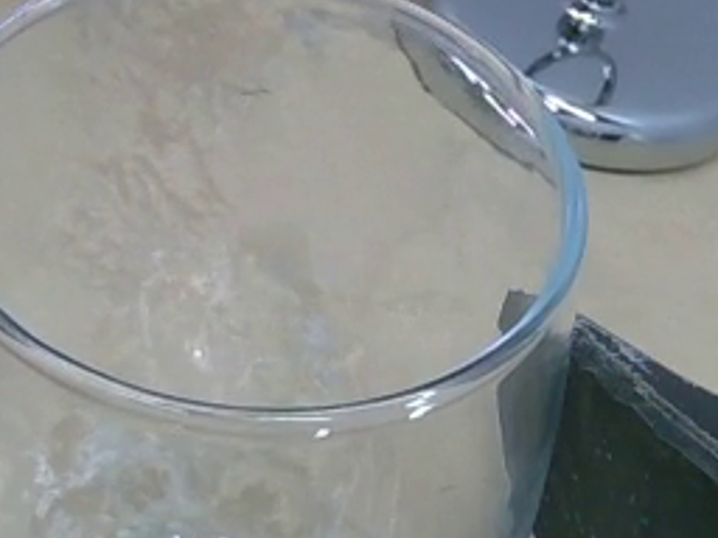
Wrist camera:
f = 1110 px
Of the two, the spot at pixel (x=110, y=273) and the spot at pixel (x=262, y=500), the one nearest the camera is the spot at pixel (x=262, y=500).
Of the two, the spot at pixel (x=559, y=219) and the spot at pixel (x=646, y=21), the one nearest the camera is the spot at pixel (x=559, y=219).
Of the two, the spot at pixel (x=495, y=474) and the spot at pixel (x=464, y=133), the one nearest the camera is the spot at pixel (x=495, y=474).
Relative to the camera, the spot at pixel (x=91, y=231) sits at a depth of 14.8 centimetres.
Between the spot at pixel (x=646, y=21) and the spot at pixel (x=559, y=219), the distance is 35.6 centimetres.
